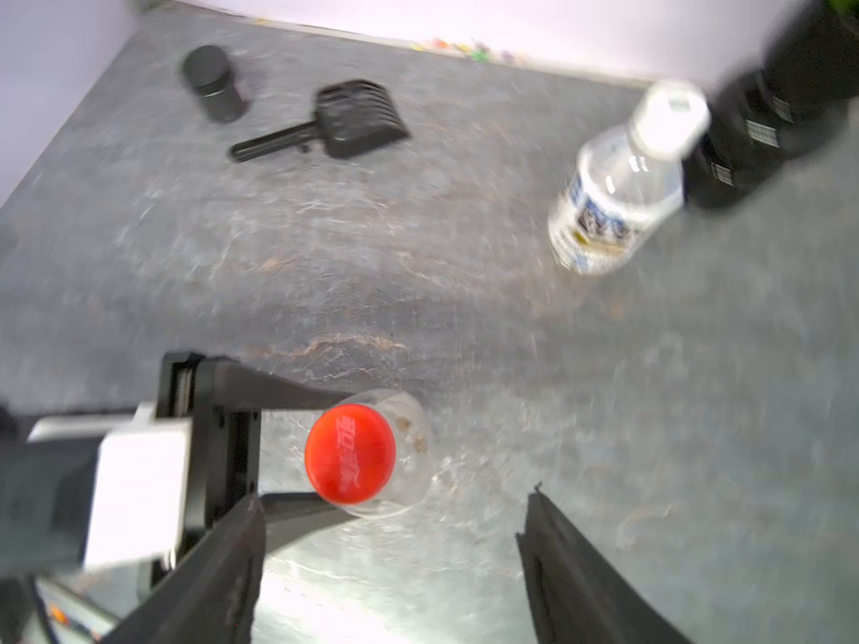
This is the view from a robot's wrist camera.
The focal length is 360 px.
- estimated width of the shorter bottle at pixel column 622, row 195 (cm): 7
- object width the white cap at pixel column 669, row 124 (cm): 3
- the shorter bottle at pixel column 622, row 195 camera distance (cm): 22
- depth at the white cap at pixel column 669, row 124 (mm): 190
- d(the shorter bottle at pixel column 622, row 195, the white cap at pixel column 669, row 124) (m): 0.04
